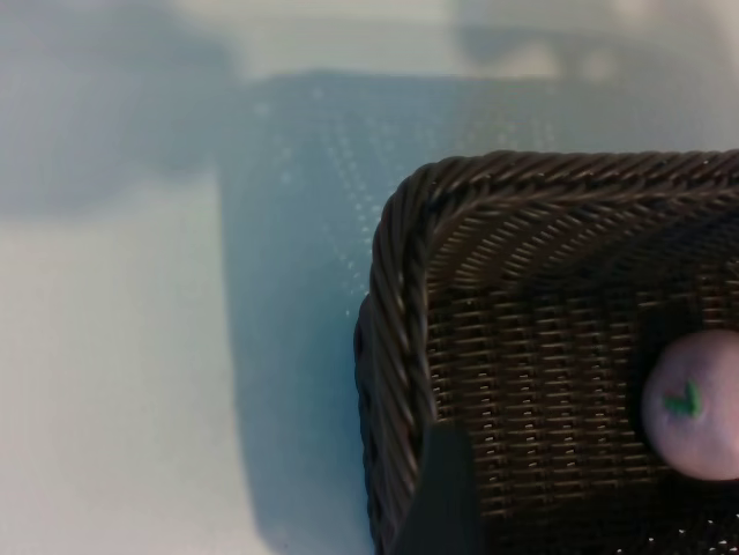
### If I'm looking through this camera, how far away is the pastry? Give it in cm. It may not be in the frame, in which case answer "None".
None

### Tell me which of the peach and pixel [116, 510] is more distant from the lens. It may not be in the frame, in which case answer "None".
The peach.

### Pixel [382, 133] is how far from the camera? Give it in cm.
Approximately 24.3 centimeters.

